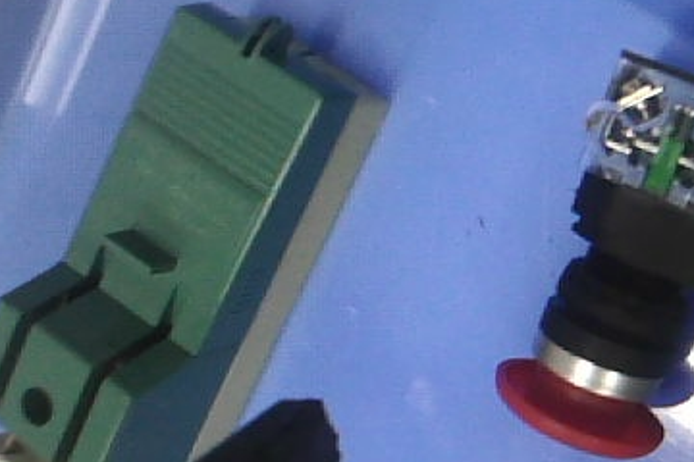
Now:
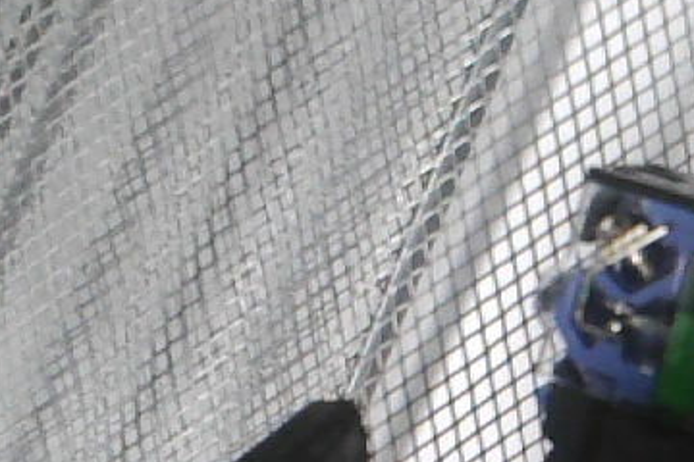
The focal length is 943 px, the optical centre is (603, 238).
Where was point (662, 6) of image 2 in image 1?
out of view
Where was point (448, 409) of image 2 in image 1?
out of view
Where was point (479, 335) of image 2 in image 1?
out of view
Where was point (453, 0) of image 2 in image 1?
out of view
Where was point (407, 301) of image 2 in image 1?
out of view
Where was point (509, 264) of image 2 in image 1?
out of view
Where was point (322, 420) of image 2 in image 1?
on the gripper
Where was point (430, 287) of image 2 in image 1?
out of view
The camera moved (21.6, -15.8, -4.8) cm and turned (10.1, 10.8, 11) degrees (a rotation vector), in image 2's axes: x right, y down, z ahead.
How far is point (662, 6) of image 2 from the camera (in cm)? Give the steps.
Match in image 1: out of view, so can't triangulate
Estimated depth ≈ 23.8 cm
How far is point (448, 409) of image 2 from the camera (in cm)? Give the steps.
Match in image 1: out of view, so can't triangulate
Estimated depth ≈ 25.5 cm
